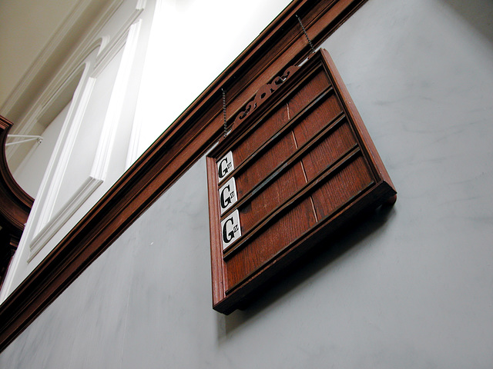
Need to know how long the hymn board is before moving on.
67 centimeters.
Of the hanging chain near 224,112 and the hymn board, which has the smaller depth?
The hymn board.
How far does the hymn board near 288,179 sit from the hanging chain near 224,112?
69 centimeters.
